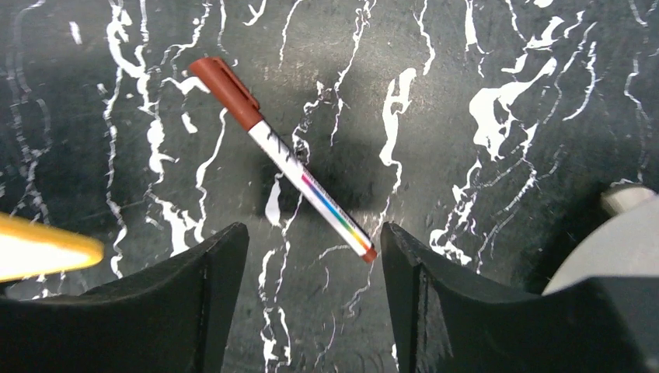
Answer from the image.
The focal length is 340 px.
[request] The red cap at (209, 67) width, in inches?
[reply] About 0.6 in.
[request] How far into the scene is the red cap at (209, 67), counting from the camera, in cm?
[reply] About 16.5 cm.
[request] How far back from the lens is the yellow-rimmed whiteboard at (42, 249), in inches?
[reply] About 5.5 in.
